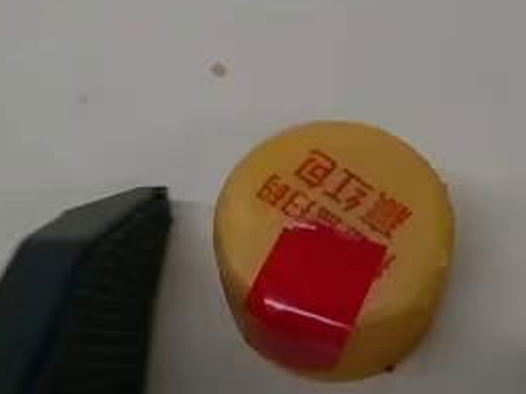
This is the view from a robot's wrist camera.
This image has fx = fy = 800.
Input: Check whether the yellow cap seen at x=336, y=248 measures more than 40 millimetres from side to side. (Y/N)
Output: N
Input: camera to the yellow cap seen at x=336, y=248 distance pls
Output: Approx. 8.9 centimetres
